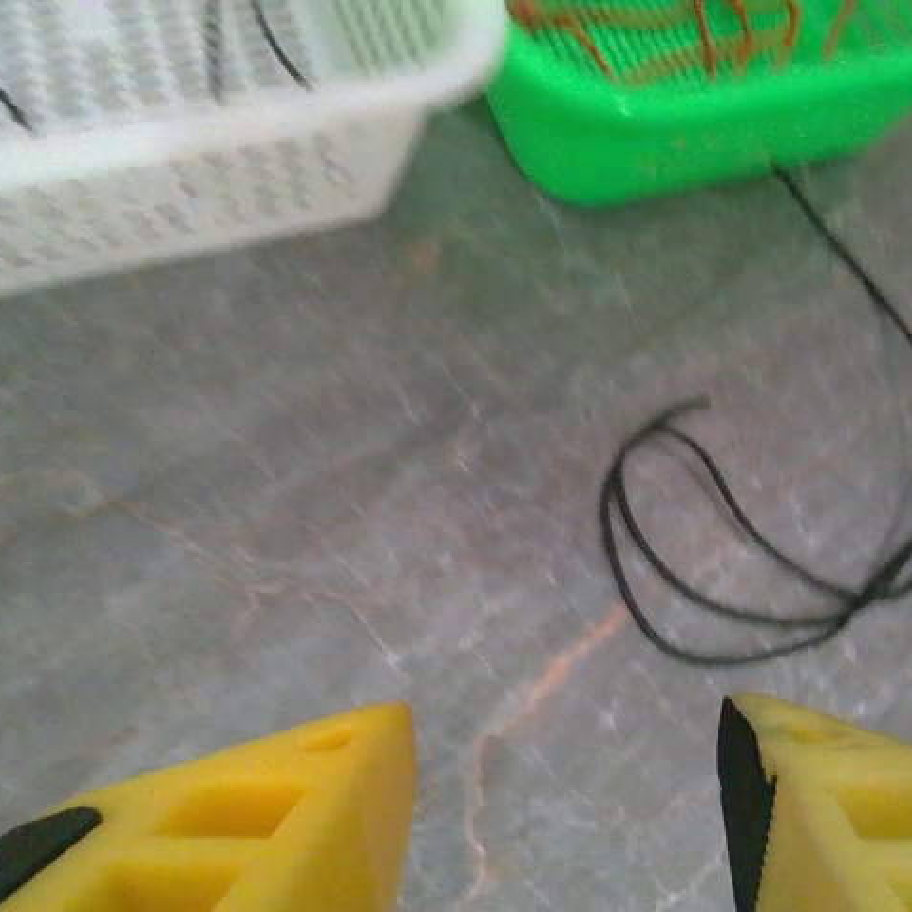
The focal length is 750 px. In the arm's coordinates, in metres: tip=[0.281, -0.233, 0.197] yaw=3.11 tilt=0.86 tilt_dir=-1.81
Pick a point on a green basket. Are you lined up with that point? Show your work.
Green basket: at (717, 143)
Spot straight below the gripper: (454, 753)
Gap right in the image ≈ 0.088 m
Gap up in the image ≈ 0.222 m
Image right, in the arm's axes = (cos(yaw), sin(yaw)) = (cos(3.11), sin(3.11)) = (-1.000, 0.032)
Image up, in the arm's axes = (-sin(yaw), cos(yaw)) = (-0.032, -1.000)
Move = gap right × image right + gap up × image up = 0.088 × (-1.000, 0.032) + 0.222 × (-0.032, -1.000) = (-0.095, -0.219) m
New position = tip + move = (0.281, -0.233) + (-0.095, -0.219) = (0.186, -0.452) m
Length of the move = √((-0.095)² + (-0.219)²) = 0.239 m
Lined up (within 0.02 m)? 0.239 ≥ 0.02, so no
